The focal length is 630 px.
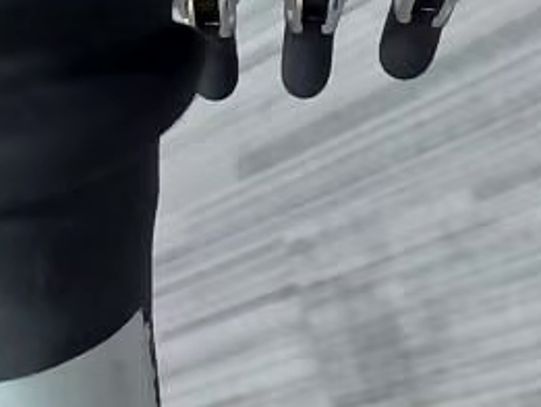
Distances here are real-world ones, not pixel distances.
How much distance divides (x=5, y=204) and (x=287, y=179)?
0.634 m

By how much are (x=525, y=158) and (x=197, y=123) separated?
383 mm

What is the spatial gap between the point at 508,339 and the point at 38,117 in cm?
55.0

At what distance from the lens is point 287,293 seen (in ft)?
2.159

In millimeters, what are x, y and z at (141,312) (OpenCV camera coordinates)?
(-14, 12, 69)

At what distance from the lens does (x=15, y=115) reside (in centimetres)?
5.1

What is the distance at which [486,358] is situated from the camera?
21.44 inches

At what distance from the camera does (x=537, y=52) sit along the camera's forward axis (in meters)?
0.579

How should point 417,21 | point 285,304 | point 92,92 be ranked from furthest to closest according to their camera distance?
point 285,304
point 417,21
point 92,92

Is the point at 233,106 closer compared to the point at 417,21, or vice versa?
the point at 417,21

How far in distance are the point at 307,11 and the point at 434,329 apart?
464 millimetres

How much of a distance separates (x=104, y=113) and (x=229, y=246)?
655 millimetres

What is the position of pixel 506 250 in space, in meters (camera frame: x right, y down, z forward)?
(0.208, 0.042, 0.555)

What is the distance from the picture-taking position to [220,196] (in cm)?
72.7

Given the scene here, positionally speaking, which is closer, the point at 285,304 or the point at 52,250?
the point at 52,250

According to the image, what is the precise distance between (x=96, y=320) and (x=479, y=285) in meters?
0.541

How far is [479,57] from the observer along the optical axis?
60.4 centimetres

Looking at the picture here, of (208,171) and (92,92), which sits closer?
(92,92)

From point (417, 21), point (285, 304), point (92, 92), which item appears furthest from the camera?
point (285, 304)

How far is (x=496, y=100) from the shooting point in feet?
1.929

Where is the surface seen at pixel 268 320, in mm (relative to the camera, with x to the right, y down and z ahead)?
(-2, 125, 662)

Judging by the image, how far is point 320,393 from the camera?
0.616m

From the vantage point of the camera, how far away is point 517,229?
0.554 meters
